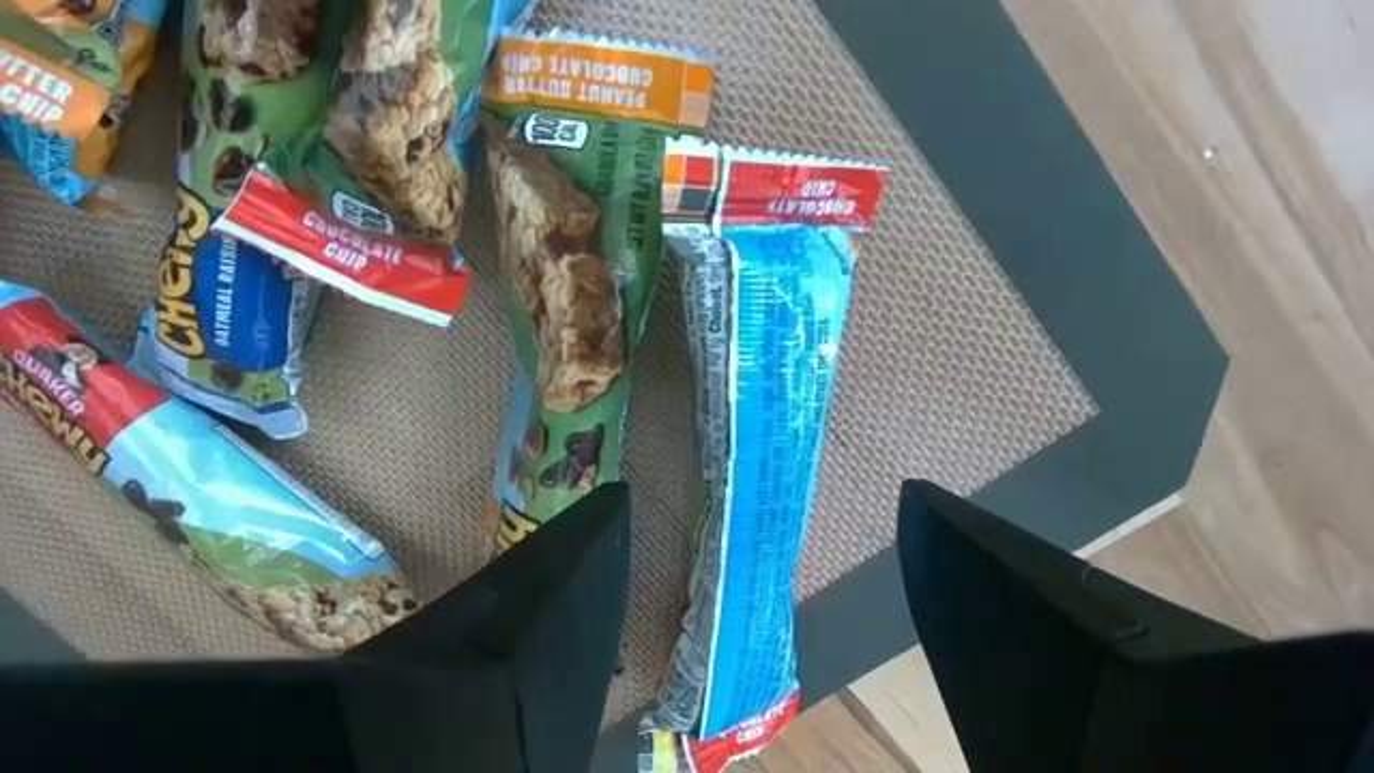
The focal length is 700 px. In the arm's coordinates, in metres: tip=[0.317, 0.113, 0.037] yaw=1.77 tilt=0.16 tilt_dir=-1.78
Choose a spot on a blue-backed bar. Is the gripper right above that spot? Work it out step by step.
Blue-backed bar: pixel (756, 432)
Where the gripper would land: (766, 476)
Error right in the image ≈ -0.002 m
Error up in the image ≈ 0.007 m
Image right, in the arm's axes = (cos(yaw), sin(yaw)) = (cos(1.77), sin(1.77)) = (-0.198, 0.980)
Image up, in the arm's axes = (-sin(yaw), cos(yaw)) = (-0.980, -0.198)
Move = error right × image right + error up × image up = -0.002 × (-0.198, 0.980) + 0.007 × (-0.980, -0.198) = (-0.006, -0.003) m
Target = tip + move = (0.317, 0.113) + (-0.006, -0.003) = (0.311, 0.110) m
Length of the move = √((-0.006)² + (-0.003)²) = 0.007 m
Lined up (within 0.02 m)? 0.007 < 0.02, so yes
